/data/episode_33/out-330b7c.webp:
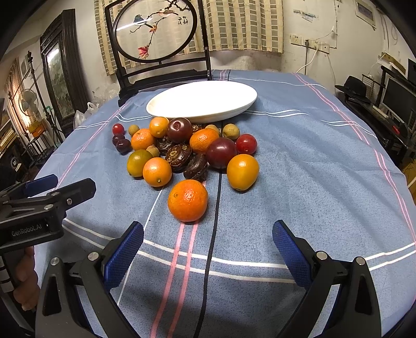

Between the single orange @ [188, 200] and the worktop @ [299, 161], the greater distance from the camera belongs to the worktop.
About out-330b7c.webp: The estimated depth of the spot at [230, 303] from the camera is 0.098 m.
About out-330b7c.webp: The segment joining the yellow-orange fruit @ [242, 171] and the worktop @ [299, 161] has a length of 0.096 m.
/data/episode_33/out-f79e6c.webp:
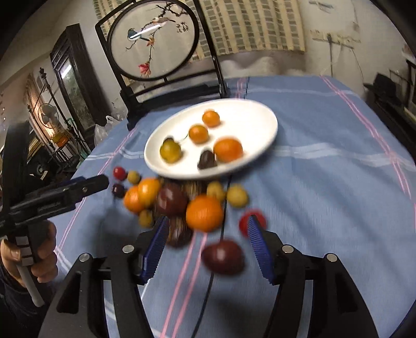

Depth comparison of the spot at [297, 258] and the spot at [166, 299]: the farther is the spot at [166, 299].
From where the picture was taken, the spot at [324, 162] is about 0.195 m away.
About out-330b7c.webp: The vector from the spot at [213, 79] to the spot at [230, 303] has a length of 0.646 m.
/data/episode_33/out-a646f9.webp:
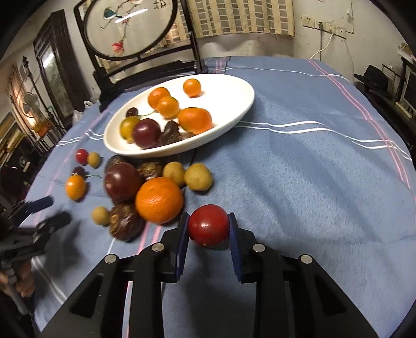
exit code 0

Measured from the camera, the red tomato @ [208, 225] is 0.100 m away.
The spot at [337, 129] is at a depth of 0.171 m.
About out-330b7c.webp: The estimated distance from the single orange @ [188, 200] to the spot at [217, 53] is 1.199 m.
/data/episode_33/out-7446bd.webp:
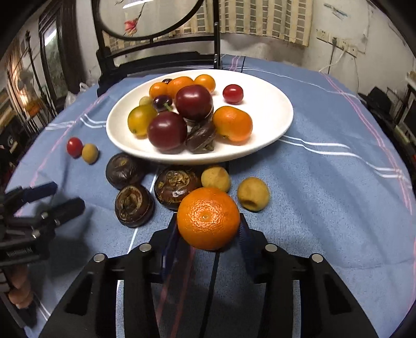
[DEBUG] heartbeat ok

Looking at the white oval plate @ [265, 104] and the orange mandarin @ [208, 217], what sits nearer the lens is the orange mandarin.
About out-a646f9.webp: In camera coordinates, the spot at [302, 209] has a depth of 0.126 m.
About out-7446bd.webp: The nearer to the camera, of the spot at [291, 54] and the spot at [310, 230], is the spot at [310, 230].
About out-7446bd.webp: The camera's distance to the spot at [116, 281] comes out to 0.062 m.
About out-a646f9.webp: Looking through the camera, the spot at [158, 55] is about 0.334 m away.
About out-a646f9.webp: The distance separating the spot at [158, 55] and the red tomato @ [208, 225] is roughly 0.458 m.
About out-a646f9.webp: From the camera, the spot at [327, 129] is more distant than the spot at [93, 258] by 0.036 m.
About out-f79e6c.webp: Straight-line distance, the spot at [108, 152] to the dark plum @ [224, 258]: 0.460 m.
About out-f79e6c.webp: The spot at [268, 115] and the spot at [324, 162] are 0.134 m apart.
